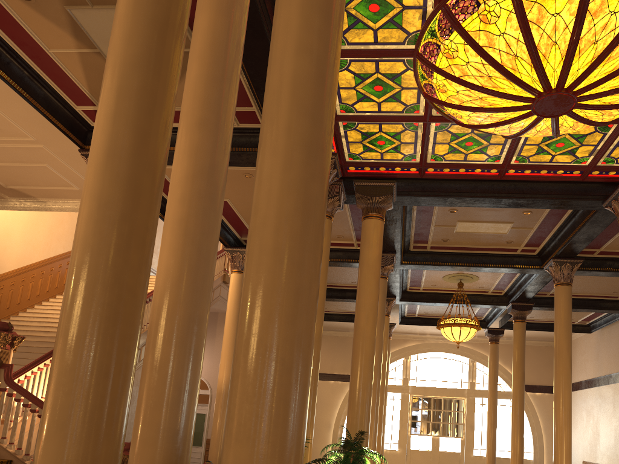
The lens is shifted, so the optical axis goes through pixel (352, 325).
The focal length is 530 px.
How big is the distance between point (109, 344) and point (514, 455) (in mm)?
13892

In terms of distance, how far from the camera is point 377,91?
6.43m

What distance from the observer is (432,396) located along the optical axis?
23.5m

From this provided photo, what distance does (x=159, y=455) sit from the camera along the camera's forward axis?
2979 millimetres

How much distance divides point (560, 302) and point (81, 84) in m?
9.42

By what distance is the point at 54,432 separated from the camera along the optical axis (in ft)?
7.19

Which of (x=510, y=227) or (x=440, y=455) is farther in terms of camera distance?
(x=440, y=455)

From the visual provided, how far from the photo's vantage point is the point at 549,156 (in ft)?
25.2

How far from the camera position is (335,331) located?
80.6 ft

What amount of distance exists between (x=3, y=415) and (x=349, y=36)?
7068 millimetres

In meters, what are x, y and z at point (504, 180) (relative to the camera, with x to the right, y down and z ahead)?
(2.43, -2.33, 8.43)

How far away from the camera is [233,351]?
11.6 meters

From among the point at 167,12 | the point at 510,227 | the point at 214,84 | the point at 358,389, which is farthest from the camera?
the point at 510,227

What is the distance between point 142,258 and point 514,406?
13785 mm

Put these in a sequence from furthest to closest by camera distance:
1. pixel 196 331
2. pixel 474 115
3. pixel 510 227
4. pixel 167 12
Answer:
pixel 510 227 > pixel 474 115 > pixel 196 331 > pixel 167 12

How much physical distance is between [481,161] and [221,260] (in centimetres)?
1044

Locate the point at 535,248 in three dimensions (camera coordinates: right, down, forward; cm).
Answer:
(401, -169, 1151)

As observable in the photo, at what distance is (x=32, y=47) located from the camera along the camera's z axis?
6067 millimetres

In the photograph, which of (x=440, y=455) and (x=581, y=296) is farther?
(x=440, y=455)

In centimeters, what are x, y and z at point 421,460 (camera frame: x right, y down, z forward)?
(318, 590, 2303)

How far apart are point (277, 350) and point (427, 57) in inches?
180

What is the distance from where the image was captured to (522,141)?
7.31 meters

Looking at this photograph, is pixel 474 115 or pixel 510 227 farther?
pixel 510 227
